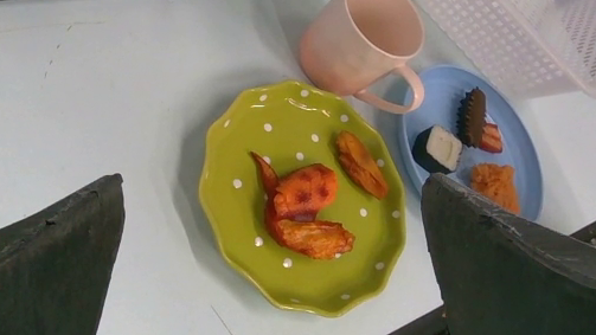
front-most of the blue plate at (x=449, y=81), the mug at (x=379, y=18): mug
estimated width of the green plate at (x=286, y=118) (millimeters): 191
camera depth of the green plate at (x=286, y=118) (millimeters): 451
